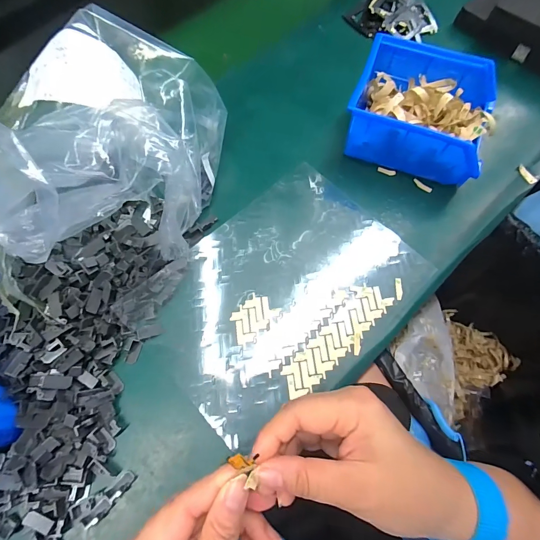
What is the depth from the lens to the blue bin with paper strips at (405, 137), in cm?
33.9
